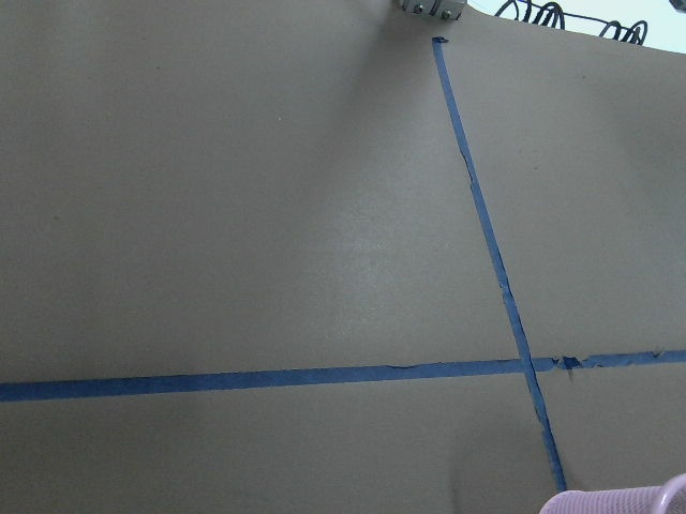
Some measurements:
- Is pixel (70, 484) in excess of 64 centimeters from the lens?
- No.
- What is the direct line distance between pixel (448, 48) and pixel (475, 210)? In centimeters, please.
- Approximately 19.7 centimeters.
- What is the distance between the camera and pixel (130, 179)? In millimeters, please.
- Somewhere near 345 millimeters.
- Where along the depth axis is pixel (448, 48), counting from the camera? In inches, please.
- About 20.3 inches from the camera.
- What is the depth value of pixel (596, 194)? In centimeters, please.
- About 48.0 centimeters from the camera.
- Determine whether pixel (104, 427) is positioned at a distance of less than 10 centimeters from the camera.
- No.
